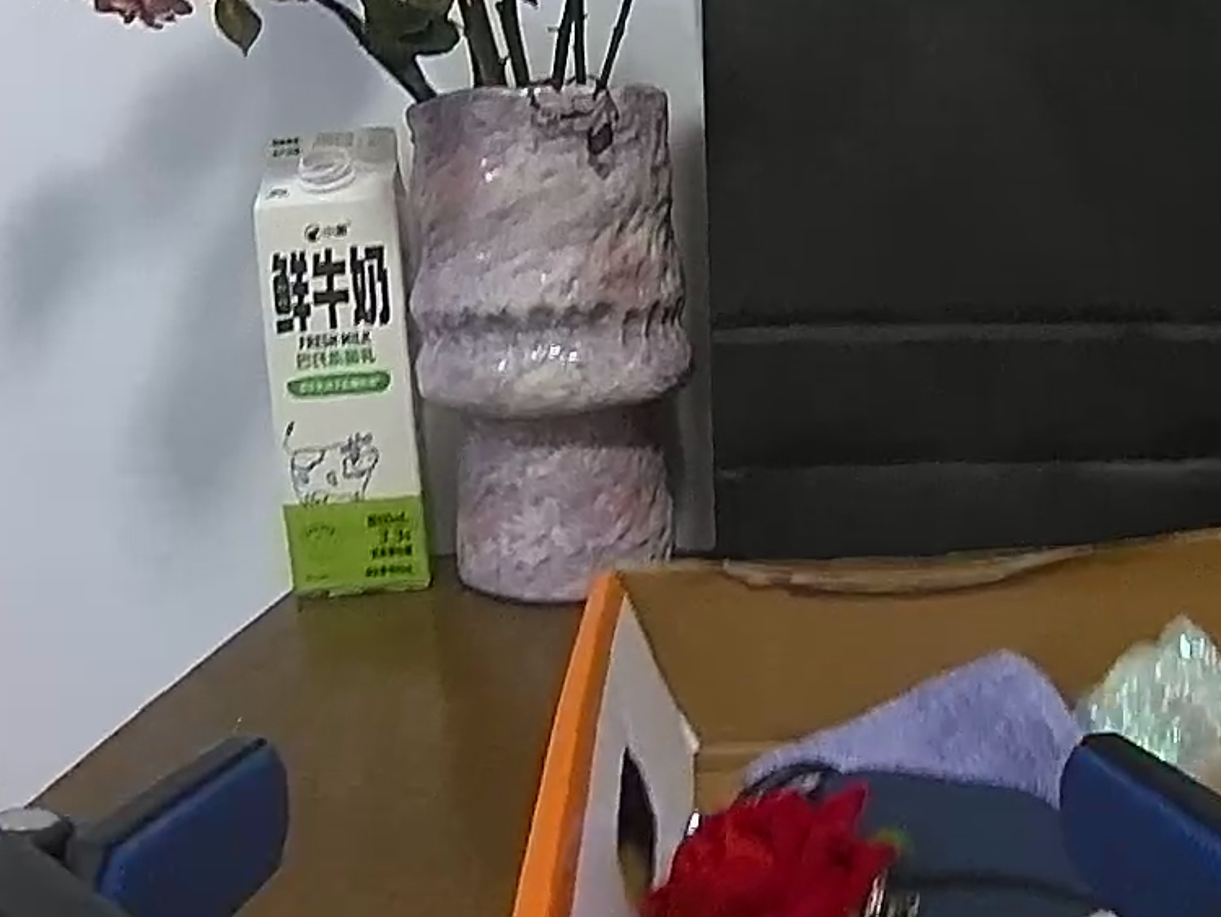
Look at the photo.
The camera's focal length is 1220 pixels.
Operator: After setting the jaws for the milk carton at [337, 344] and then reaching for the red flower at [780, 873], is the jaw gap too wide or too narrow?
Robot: Too wide
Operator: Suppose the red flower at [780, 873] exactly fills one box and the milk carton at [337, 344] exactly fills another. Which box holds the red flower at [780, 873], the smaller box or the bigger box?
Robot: The smaller box
